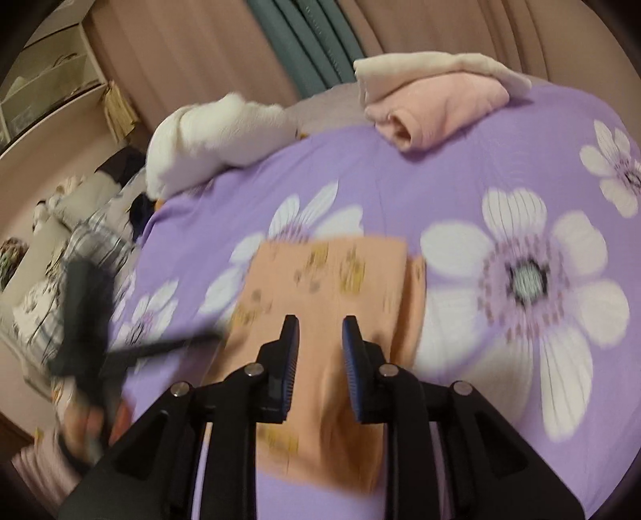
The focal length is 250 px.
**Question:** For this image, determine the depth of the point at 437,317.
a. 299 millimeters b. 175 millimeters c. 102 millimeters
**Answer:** b.

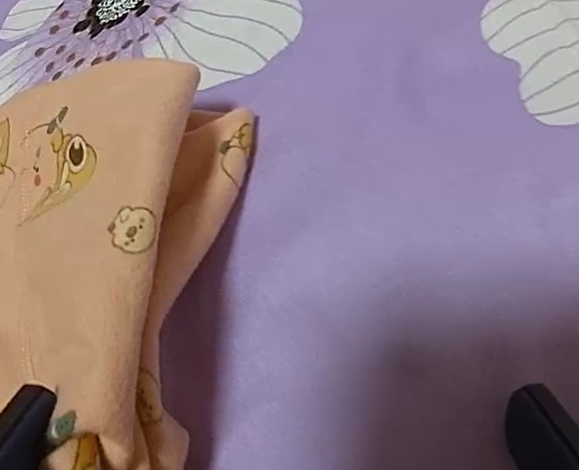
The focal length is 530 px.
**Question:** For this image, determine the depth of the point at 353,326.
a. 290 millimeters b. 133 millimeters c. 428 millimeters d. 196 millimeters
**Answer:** b.

